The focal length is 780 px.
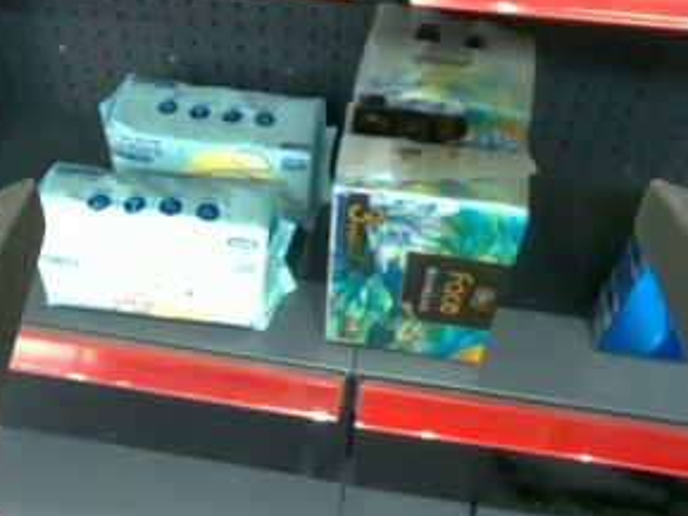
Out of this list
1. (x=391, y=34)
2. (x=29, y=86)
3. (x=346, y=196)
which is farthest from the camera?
(x=29, y=86)

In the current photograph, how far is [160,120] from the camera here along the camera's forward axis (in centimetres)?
69.2

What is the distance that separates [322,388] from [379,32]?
0.964ft

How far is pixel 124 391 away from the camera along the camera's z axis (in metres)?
1.03

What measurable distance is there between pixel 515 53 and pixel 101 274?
1.235 ft

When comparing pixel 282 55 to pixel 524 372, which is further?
pixel 282 55

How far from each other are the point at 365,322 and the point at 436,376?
0.07 metres

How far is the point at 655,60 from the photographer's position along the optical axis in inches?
28.03

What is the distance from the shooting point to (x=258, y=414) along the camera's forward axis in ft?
3.32

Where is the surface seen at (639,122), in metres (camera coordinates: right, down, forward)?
(0.279, -0.129, 0.759)

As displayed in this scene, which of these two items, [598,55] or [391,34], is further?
[598,55]

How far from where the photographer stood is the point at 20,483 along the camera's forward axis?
3.108 ft

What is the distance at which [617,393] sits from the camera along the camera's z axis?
0.65 metres

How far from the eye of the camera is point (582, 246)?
0.76m

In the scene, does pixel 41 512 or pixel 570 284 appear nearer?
pixel 570 284

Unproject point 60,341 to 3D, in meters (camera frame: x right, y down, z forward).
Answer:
(-0.238, 0.070, 0.645)

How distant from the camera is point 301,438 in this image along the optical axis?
99.4 cm

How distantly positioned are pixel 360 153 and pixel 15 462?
68.9 centimetres

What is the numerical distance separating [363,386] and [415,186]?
0.20 metres

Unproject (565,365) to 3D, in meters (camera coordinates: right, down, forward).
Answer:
(0.183, 0.089, 0.668)

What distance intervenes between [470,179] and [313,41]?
0.27 meters

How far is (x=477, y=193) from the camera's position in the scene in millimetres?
526

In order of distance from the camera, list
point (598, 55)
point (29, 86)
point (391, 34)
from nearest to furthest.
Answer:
point (391, 34) < point (598, 55) < point (29, 86)
